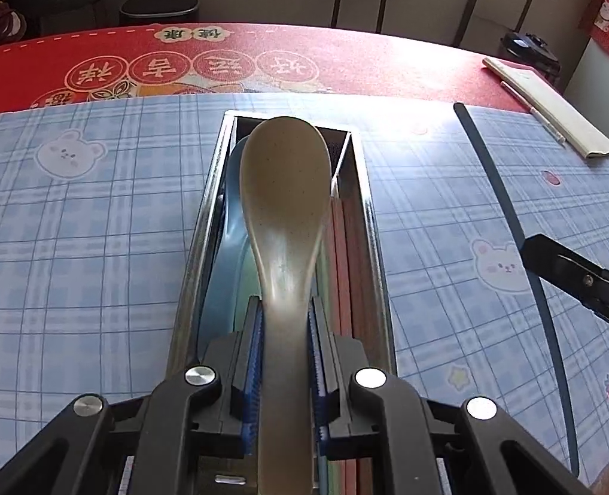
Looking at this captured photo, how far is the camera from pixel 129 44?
367 mm

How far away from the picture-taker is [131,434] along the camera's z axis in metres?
0.067

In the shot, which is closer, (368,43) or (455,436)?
(455,436)

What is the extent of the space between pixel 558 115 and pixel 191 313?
0.594 metres

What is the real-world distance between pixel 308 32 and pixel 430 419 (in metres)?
0.520

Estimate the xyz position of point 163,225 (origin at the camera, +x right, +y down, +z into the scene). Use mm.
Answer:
(-89, -13, 223)

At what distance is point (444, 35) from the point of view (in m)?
1.267

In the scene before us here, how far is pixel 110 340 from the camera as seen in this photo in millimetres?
172

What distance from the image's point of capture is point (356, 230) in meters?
0.215

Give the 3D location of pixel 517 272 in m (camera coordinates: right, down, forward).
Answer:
(0.169, 0.023, 0.257)

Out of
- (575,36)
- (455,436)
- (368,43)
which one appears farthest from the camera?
(575,36)

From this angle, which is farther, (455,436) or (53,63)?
(53,63)

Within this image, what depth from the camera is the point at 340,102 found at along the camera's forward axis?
13.84 inches

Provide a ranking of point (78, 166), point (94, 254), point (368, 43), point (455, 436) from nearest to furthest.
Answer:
point (455, 436) < point (94, 254) < point (78, 166) < point (368, 43)

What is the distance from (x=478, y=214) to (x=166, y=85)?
1.036 ft

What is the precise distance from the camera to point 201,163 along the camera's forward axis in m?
0.263

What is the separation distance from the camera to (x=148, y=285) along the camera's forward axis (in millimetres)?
196

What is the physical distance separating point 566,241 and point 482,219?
0.351 ft

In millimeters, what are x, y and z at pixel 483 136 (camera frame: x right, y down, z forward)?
(208, -123, 375)

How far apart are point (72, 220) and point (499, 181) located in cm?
37.0

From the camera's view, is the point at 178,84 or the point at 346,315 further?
the point at 178,84

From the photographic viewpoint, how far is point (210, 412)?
0.246ft
